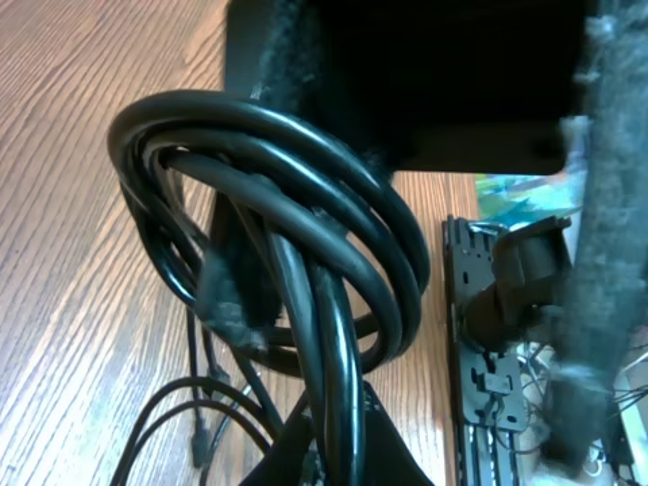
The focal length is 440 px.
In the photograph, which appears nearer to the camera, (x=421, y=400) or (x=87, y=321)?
(x=87, y=321)

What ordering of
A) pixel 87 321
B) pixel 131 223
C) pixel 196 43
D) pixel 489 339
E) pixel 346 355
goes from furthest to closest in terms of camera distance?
pixel 196 43, pixel 131 223, pixel 489 339, pixel 87 321, pixel 346 355

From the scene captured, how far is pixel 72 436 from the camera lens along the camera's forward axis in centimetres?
33.0

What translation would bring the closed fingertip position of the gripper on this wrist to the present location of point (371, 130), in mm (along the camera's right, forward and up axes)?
(10, 28, 66)

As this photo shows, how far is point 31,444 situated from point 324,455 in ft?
1.14

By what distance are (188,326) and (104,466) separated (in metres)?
0.12

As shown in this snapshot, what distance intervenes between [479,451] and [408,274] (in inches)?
14.98

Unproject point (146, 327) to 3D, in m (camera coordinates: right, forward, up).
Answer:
(-0.153, 0.386, -0.073)

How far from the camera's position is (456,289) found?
470 mm

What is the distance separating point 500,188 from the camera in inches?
41.91

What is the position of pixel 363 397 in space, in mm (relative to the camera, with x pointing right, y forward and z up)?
(7, 73, -26)

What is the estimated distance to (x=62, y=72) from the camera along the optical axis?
0.51 metres

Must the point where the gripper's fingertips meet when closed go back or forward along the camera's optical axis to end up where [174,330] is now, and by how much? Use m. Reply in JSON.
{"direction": "forward", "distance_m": 0.296}

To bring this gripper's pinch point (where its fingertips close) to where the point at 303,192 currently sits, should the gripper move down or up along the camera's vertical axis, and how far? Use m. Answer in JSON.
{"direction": "up", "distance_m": 0.042}

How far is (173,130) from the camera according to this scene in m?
0.08

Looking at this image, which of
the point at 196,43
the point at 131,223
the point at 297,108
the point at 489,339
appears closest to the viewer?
the point at 297,108

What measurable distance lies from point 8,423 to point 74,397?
4.2cm

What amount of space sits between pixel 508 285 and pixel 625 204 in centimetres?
32.4

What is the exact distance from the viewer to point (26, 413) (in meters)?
0.33

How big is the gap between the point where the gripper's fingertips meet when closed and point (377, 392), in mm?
337

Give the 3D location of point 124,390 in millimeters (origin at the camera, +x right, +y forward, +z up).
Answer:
(-158, 356, -118)

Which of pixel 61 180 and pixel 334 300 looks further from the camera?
pixel 61 180

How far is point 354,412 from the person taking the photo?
70mm

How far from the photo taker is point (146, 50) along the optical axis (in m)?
0.57

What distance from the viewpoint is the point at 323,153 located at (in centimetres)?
7.2

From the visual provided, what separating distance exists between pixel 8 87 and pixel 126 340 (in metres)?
0.32
